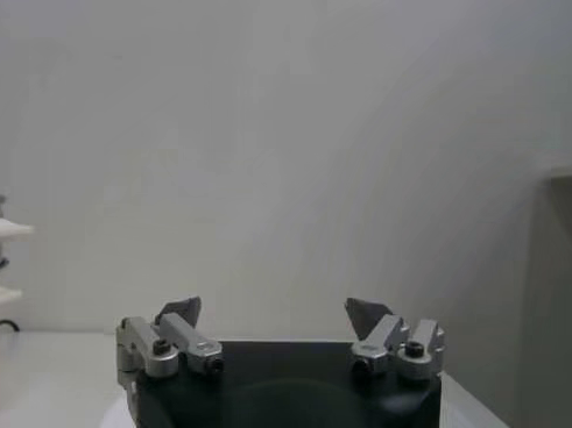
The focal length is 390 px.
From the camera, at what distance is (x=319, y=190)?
2.060ft

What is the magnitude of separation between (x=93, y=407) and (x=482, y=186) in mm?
625

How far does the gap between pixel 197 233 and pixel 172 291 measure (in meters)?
0.104

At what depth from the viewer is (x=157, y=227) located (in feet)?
2.024

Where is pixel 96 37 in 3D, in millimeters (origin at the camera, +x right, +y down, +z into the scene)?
(-311, -289, 609)

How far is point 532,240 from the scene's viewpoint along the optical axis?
0.651m

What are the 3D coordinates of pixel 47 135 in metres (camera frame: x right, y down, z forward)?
(-0.399, -0.131, 0.613)

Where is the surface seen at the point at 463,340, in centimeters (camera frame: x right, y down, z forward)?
(28.8, 20.7, 65.0)

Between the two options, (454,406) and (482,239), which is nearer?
(454,406)

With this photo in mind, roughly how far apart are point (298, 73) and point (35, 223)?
498 millimetres

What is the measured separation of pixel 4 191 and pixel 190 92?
1.166 feet

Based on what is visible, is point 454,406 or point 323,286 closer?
point 454,406

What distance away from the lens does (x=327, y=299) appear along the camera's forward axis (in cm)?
63.4

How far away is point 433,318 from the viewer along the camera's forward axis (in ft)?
2.119

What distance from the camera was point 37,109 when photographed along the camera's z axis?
61.0 centimetres

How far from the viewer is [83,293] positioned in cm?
61.2

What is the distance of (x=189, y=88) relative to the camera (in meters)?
0.614

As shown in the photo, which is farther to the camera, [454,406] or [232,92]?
[232,92]

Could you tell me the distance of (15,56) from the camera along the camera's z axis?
1.987 ft

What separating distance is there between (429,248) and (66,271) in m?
0.595

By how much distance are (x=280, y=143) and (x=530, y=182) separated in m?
0.407
